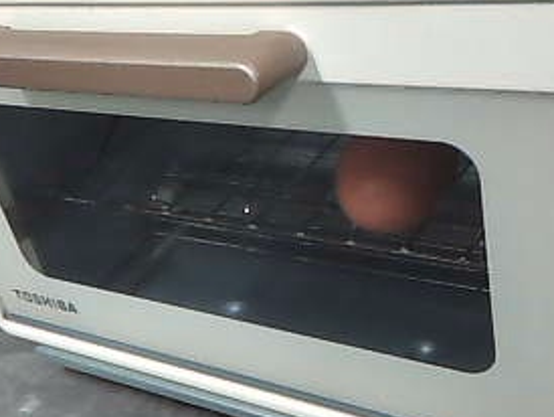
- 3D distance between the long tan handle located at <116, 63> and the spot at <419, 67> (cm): 8.7
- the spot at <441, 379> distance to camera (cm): 31.2
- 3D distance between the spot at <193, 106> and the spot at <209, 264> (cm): 15.1
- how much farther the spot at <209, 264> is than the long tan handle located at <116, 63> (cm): 16.7
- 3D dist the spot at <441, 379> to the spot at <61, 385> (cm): 21.9
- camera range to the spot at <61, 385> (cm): 45.2
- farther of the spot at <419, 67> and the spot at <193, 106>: spot at <193, 106>
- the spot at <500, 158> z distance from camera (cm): 25.1
